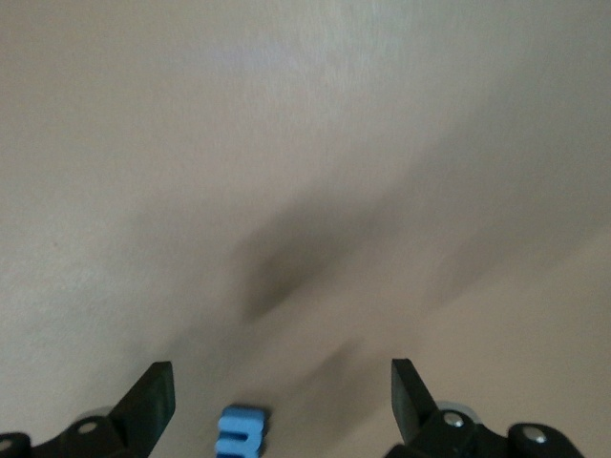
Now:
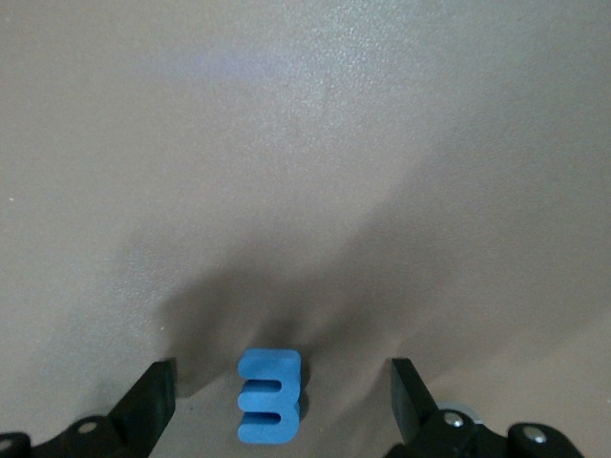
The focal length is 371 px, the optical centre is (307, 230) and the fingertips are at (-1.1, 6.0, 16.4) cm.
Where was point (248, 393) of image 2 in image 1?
[223, 440]
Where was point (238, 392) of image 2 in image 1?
[216, 438]
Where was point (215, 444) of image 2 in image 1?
out of view
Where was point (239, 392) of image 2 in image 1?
[216, 439]
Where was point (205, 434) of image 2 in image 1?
out of view
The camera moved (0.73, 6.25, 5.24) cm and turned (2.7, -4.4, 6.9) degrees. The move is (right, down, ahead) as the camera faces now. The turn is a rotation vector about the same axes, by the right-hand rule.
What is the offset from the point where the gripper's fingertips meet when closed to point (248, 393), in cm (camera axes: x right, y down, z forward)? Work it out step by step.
In image 1: (223, 440)
Lens distortion: small
Corrected for the turn = (223, 440) rotated by (-2.7, 4.4, -6.9) degrees = (278, 468)
Parallax in y = 468 - 393 = 75 px
Pixels from centre = 468 - 230 = 238 px
Depth = (focal length · move down - pixels from centre · move ahead) / parallax = (371 · 6.25 - 238 · 5.24) / 75 = (2318.75 - 1247.12) / 75 = 1071.63 / 75 = 14.3 cm
Right of the camera = (x - centre x) · depth / focal length = (248 - 307) · 14.3 / 371 = -2.3 cm
Down from the camera = (y - centre y) · depth / focal length = (393 - 230) · 14.3 / 371 = 6.3 cm
From the fingertips = (right, down, depth) - fingertips = (-2.3, 6.3, 14.3) - (-1.1, 6.0, 16.4) = (-1.2, 0.3, -2.1) cm
Is that point where the fingertips would close? yes
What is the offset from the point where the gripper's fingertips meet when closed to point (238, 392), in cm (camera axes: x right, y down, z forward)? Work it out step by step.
In image 1: (216, 438)
Lens distortion: small
Corrected for the turn = (216, 438) rotated by (-2.7, 4.4, -6.9) degrees = (270, 467)
Parallax in y = 467 - 392 = 75 px
Pixels from centre = 467 - 230 = 237 px
Depth = (focal length · move down - pixels from centre · move ahead) / parallax = (371 · 6.25 - 237 · 5.24) / 75 = (2318.75 - 1241.88) / 75 = 1076.87 / 75 = 14.4 cm
Right of the camera = (x - centre x) · depth / focal length = (238 - 307) · 14.4 / 371 = -2.7 cm
Down from the camera = (y - centre y) · depth / focal length = (392 - 230) · 14.4 / 371 = 6.3 cm
From the fingertips = (right, down, depth) - fingertips = (-2.7, 6.3, 14.4) - (-1.1, 6.0, 16.4) = (-1.6, 0.3, -2.0) cm
Is that point where the fingertips would close? yes
